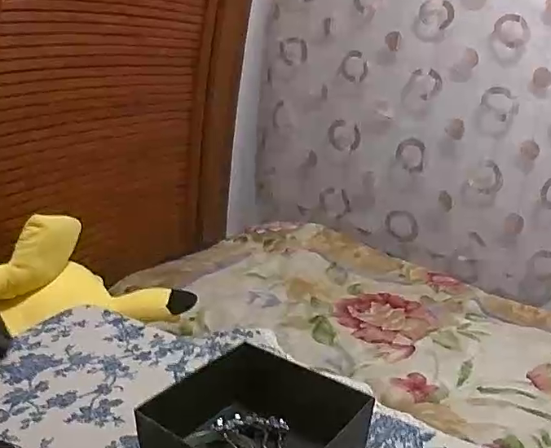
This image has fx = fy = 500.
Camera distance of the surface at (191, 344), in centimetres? 51.7cm, roughly.
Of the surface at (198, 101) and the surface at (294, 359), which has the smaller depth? The surface at (294, 359) is in front.
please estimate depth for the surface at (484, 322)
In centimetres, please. Depth: 121.1cm.
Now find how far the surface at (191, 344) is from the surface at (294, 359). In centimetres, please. 50.6cm or so.
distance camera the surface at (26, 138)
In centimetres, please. I'd say 96.5cm.
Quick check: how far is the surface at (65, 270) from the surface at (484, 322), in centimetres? They're about 100.7cm apart.
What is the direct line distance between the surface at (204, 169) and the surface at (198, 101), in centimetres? Straight line: 23.7cm.
